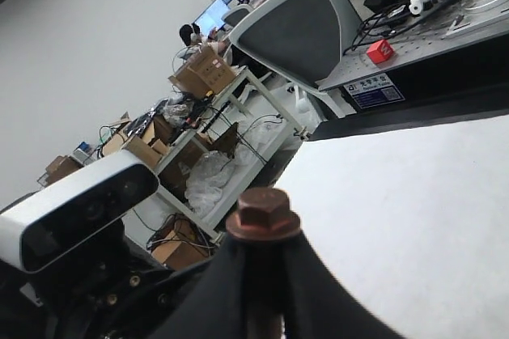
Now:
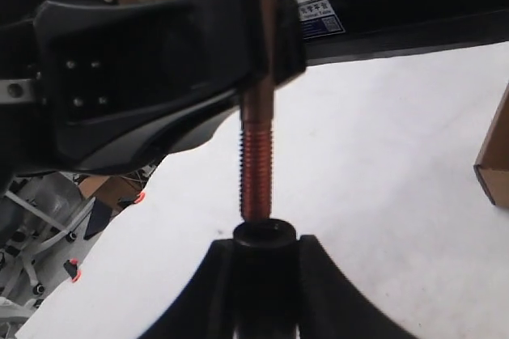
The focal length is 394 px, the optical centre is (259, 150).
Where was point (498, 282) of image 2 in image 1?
out of view
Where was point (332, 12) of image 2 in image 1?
[390, 83]
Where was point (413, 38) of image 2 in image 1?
[475, 103]
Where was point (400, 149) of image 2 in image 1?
[477, 211]
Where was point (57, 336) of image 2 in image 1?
out of view
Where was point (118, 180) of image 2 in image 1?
[186, 248]
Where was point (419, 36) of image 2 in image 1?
[481, 102]
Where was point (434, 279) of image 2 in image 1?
out of view
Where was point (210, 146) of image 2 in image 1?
hidden
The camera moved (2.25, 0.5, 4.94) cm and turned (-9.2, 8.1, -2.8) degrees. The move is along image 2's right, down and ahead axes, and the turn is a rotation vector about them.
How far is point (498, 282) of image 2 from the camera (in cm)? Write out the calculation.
Same point in image 1: out of view, so can't triangulate
Depth by eye ~ 27.6 cm
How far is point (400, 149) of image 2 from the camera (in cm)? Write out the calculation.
Same point in image 1: (477, 211)
Lens distortion: small
Without the rotation = (477, 211) rotated by (9.2, -8.1, 2.8) degrees = (405, 154)
Parallax in x = 405 - 400 = 5 px, too small to triangulate
Depth by eye ~ 41.5 cm
